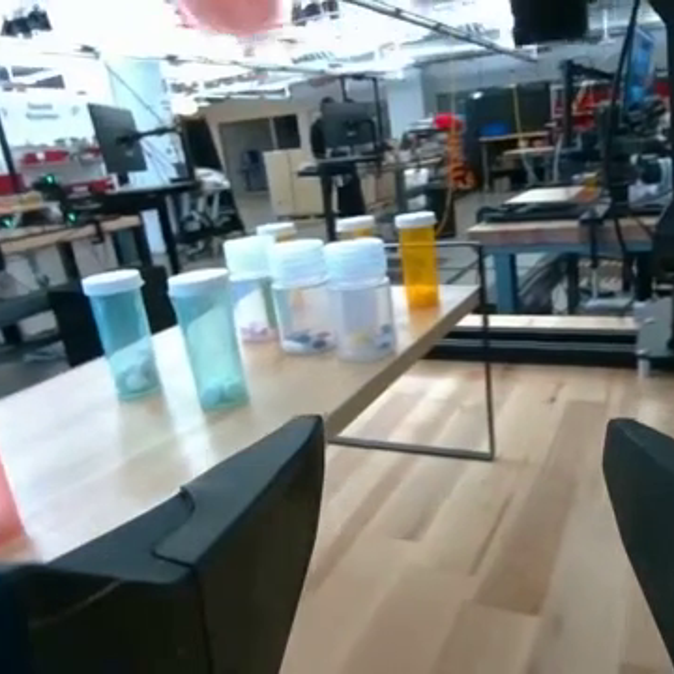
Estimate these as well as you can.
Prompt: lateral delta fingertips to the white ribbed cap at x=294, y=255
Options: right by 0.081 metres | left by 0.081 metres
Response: left by 0.081 metres

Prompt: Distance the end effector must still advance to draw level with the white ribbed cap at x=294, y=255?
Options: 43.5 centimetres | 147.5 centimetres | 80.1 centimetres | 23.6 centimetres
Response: 23.6 centimetres

